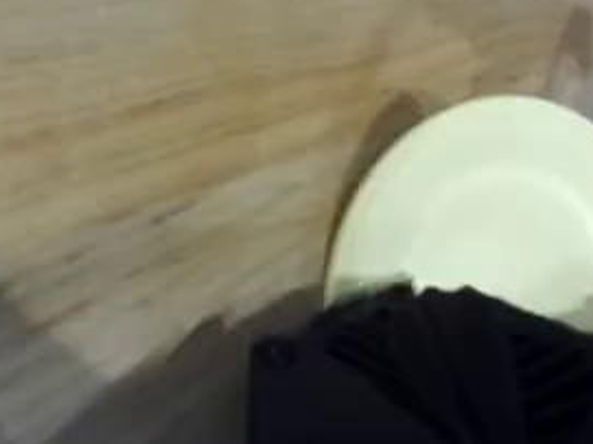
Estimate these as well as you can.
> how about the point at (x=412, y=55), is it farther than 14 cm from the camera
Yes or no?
yes
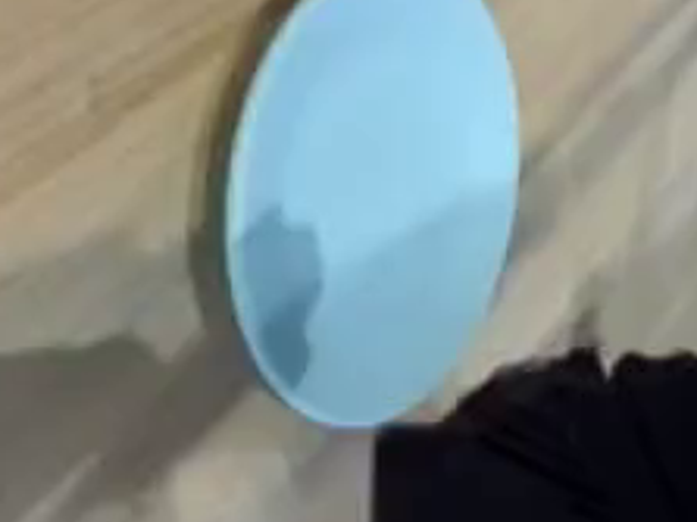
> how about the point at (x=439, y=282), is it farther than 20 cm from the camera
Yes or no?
yes
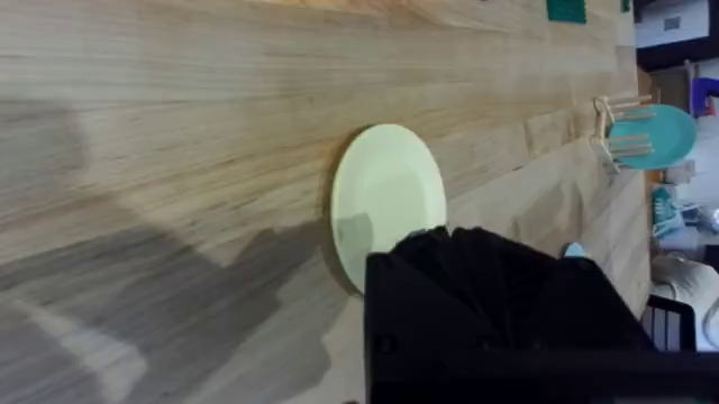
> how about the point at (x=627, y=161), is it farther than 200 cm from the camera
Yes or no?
no
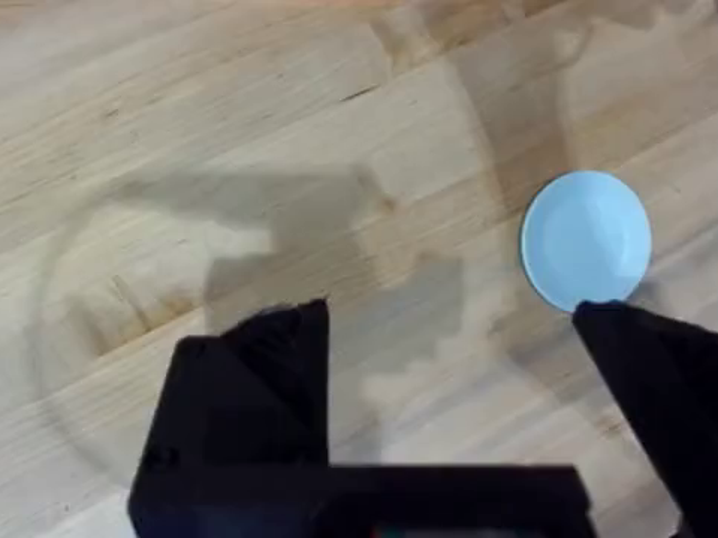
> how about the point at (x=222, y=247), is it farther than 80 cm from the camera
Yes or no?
no
